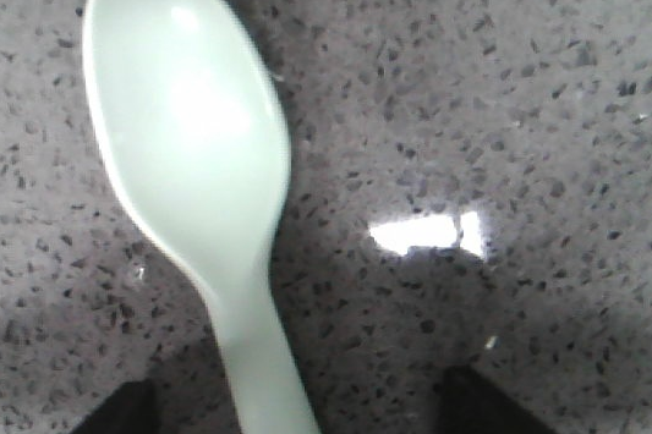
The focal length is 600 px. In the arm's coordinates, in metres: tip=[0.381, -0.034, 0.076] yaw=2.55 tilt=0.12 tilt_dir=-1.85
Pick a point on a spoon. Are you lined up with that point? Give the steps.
Spoon: at (187, 116)
Where the gripper would land: (296, 413)
Error right in the image ≈ -0.019 m
Error up in the image ≈ 0.057 m
Image right, in the arm's axes = (cos(yaw), sin(yaw)) = (cos(2.55), sin(2.55)) = (-0.830, 0.558)
Image up, in the arm's axes = (-sin(yaw), cos(yaw)) = (-0.558, -0.830)
Move = error right · image right + error up · image up = -0.019 · (-0.830, 0.558) + 0.057 · (-0.558, -0.830) = (-0.016, -0.058) m
Target = tip + move = (0.381, -0.034) + (-0.016, -0.058) = (0.365, -0.092) m
Length of the move = √((-0.016)² + (-0.058)²) = 0.060 m
Lined up (within 0.02 m)? 0.060 ≥ 0.02, so no
